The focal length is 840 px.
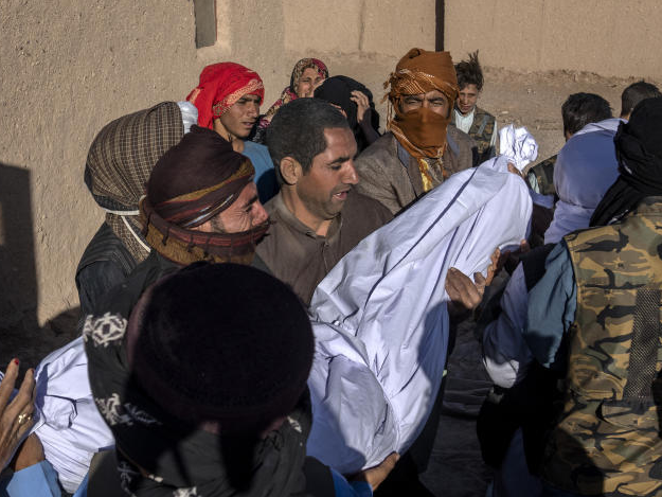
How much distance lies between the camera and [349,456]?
83.3 inches

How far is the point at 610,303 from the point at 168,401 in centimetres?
137

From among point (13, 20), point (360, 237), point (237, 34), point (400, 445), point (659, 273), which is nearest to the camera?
point (659, 273)

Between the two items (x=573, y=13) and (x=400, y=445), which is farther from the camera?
(x=573, y=13)

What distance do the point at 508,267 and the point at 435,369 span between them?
654mm

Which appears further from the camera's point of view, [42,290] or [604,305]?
[42,290]

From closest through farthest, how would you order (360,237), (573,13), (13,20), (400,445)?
1. (400,445)
2. (360,237)
3. (13,20)
4. (573,13)

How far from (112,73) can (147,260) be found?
371 centimetres

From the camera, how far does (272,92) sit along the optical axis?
26.1ft

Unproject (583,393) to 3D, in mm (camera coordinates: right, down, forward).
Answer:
(675, 389, 2205)

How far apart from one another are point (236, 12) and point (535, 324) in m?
5.78

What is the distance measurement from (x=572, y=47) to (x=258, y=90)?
27.4 feet

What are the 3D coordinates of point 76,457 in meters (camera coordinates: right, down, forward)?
(-0.61, 0.50, 2.06)

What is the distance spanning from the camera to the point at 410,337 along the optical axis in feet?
8.86

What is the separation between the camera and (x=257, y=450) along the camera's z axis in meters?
1.21

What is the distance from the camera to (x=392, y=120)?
13.6 feet

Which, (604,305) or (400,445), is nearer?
(604,305)

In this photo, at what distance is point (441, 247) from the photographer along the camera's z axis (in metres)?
2.86

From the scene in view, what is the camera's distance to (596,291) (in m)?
2.14

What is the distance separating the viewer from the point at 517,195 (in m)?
3.11

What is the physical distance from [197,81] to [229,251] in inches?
177

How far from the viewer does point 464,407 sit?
4.97 metres

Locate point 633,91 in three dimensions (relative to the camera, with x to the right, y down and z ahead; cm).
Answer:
(195, -101, 530)
